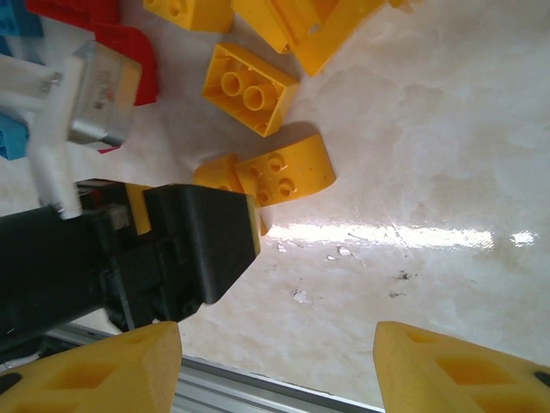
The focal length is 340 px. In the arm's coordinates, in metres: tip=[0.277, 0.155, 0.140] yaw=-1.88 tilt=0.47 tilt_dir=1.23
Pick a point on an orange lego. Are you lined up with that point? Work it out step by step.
Orange lego: pixel (253, 90)
Spot straight below the gripper: (377, 185)
Gap right in the picture ≈ -0.070 m
Gap up in the picture ≈ 0.052 m
Picture right, in the arm's axes = (cos(yaw), sin(yaw)) = (cos(-1.88), sin(-1.88)) = (-0.304, -0.953)
Picture up, in the arm's axes = (-sin(yaw), cos(yaw)) = (0.953, -0.304)
Move = gap right * picture right + gap up * picture up = -0.070 * (-0.304, -0.953) + 0.052 * (0.953, -0.304) = (0.071, 0.051) m
Target = tip + move = (0.277, 0.155) + (0.071, 0.051) = (0.348, 0.206) m
Length of the move = sqrt(0.071^2 + 0.051^2) = 0.087 m
Lined up (within 0.02 m)? 0.087 >= 0.02, so no
